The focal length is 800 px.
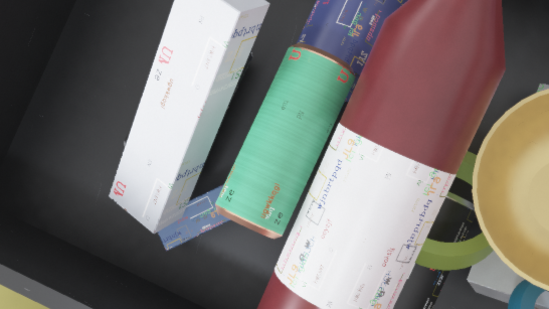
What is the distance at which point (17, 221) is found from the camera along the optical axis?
703 millimetres

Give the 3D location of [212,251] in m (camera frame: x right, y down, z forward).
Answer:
(-0.055, 0.086, 0.707)

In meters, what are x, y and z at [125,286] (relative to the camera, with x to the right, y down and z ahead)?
(-0.122, 0.108, 0.649)

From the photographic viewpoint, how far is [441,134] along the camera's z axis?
51.6cm

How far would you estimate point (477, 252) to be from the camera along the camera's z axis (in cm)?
59.1

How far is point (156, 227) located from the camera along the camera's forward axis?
23.87 inches

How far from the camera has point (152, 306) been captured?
2.050ft

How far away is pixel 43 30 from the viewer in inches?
26.81

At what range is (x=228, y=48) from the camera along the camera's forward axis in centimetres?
52.2

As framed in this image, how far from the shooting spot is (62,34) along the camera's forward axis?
28.39 inches

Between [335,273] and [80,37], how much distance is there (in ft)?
1.123

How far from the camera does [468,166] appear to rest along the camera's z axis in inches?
24.98

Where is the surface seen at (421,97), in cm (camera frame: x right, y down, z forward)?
(9.4, -3.6, 51.0)
